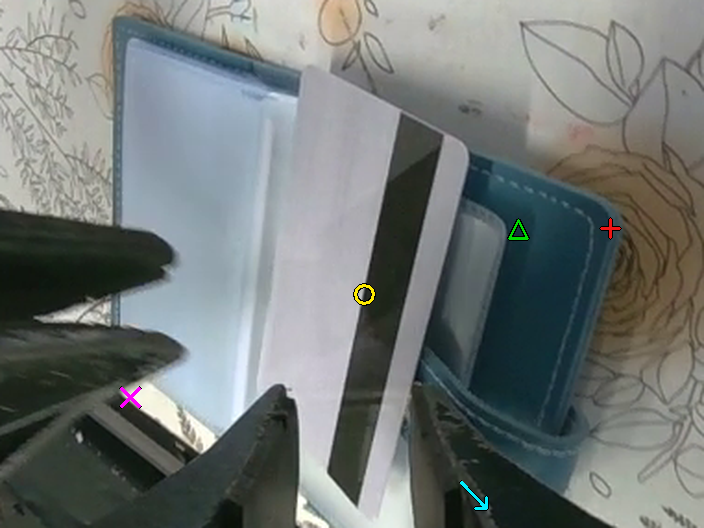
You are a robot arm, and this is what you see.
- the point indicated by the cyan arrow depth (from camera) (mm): 85
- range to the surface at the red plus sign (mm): 134
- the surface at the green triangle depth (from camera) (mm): 144
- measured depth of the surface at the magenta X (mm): 279
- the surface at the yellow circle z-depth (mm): 165
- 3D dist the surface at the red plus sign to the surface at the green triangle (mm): 17
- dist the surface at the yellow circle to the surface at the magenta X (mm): 145
